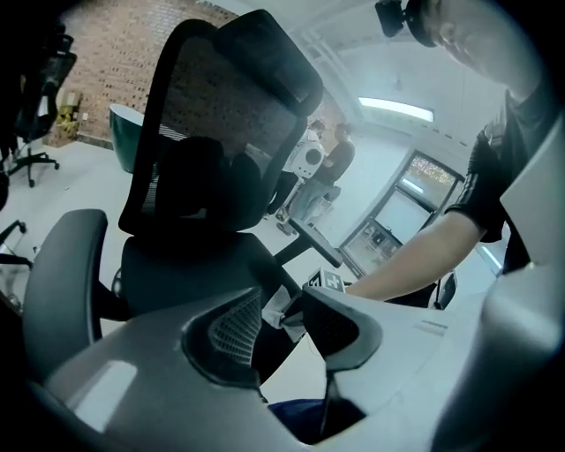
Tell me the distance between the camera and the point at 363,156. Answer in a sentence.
The camera is 2.24 metres from the point at 363,156.
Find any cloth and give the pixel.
274,305
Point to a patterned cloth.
I don't see a patterned cloth.
